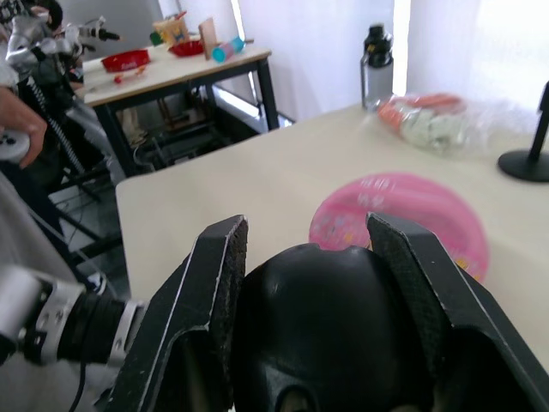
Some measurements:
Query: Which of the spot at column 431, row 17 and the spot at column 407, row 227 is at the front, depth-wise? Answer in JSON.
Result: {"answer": "spot at column 407, row 227"}
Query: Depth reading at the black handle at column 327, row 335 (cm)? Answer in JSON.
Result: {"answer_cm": 6.3}
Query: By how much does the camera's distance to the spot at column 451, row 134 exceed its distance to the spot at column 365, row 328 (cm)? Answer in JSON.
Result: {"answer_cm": 54.4}
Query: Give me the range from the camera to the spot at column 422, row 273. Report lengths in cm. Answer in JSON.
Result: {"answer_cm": 6.4}
